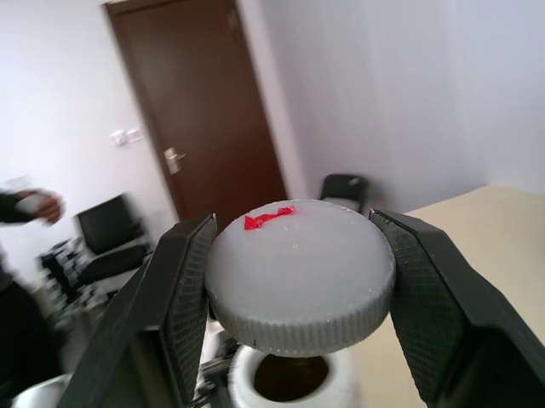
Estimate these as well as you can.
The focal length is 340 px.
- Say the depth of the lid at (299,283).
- It's roughly 78 mm from the lens.
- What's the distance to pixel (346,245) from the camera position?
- Pixel (346,245) sits about 86 mm away.
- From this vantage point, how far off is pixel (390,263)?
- 81 mm, roughly.
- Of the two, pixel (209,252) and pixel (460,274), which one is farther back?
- My answer is pixel (209,252).
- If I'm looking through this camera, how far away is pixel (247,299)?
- Looks like 77 mm.
